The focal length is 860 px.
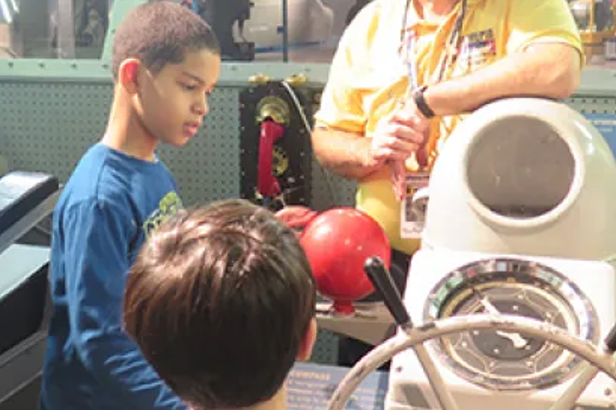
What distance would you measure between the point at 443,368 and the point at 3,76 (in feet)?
7.69

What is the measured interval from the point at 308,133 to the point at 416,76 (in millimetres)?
693

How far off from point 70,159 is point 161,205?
154cm

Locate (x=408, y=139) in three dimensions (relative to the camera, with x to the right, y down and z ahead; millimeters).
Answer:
(232, -152, 1988)

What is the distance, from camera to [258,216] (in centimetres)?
99

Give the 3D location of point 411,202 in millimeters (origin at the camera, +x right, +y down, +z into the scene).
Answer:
(250, -6, 2087)

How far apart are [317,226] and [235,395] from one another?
2.81ft

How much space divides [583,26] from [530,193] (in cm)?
375

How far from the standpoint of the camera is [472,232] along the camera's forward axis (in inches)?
61.8

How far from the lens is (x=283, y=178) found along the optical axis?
2.78 m

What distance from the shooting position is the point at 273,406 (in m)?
0.97

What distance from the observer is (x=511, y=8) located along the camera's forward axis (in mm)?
2019

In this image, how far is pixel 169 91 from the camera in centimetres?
175

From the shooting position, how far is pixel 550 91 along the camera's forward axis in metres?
1.90

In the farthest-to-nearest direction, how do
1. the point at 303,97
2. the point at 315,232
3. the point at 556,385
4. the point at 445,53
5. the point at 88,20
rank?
the point at 88,20, the point at 303,97, the point at 445,53, the point at 315,232, the point at 556,385

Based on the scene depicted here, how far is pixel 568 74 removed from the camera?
6.24 ft

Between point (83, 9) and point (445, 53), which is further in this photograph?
point (83, 9)

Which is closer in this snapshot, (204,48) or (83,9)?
(204,48)

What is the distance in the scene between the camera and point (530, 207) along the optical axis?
67.0 inches

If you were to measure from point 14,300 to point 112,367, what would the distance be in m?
0.83

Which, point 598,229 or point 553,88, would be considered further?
point 553,88

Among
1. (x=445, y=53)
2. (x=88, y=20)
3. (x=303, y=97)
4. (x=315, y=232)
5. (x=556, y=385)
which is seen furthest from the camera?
(x=88, y=20)

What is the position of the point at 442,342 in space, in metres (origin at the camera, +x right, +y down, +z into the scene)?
(0.22, 0.23, 1.45)
